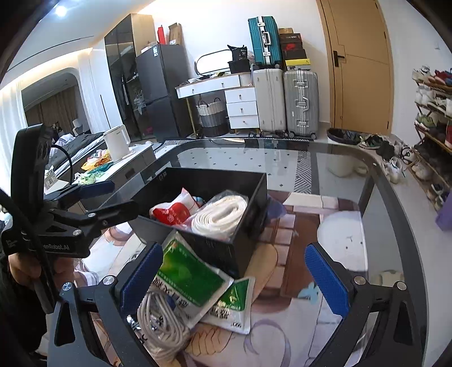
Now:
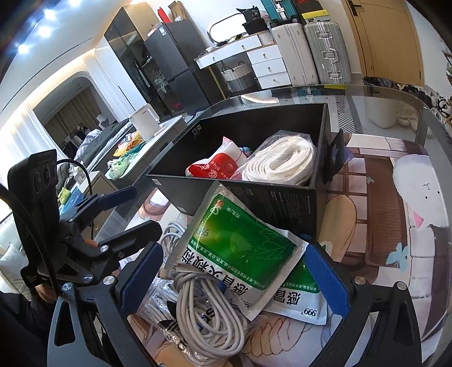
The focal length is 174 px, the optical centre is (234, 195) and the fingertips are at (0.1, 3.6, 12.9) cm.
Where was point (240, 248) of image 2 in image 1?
[185, 276]
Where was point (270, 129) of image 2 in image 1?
[220, 186]
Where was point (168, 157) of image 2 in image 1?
[138, 196]
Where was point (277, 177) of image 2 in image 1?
[215, 228]
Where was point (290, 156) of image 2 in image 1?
[229, 212]
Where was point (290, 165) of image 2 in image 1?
[227, 220]
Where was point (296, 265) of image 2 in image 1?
[224, 293]
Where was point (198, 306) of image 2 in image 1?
[153, 313]
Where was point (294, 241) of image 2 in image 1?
[223, 277]
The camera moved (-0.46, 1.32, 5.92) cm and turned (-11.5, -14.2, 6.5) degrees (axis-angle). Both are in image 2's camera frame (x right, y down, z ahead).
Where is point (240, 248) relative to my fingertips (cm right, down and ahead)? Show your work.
Match in image 1: (185, 276)
Lens distortion: too large to triangulate
Depth by eye: about 10.7 cm
Right of the camera = (x - centre x) * depth / focal length = (240 - 234) * 10.7 / 174 = 0.4 cm
Down from the camera = (y - centre y) * depth / focal length = (248 - 195) * 10.7 / 174 = 3.3 cm
From the fingertips = (right, down, depth) - fingertips = (0.4, 3.3, 10.7) - (0.1, 3.6, 12.9) = (0.3, -0.3, -2.2) cm
Between the fingers? yes
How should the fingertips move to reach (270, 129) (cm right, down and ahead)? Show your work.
Match in image 1: (220, 186)
Lens distortion: too large to triangulate
Depth by eye: about 19.4 cm
Right of the camera: about 4.3 cm
Down from the camera: about -7.9 cm
From the fingertips = (right, down, depth) - fingertips = (4.3, -7.9, 19.4) - (0.1, 3.6, 12.9) = (4.2, -11.5, 6.5) cm
Between the fingers? no
